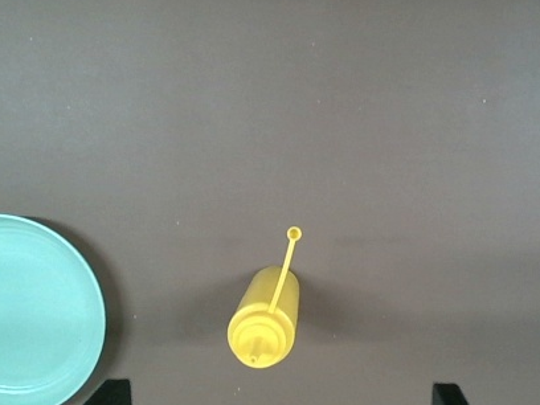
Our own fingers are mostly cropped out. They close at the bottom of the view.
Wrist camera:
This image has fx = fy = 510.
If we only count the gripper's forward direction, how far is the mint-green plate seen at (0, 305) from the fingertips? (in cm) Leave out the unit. 32.7
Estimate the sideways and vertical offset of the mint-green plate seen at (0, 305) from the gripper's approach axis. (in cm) 29.7 left; 7.3 down
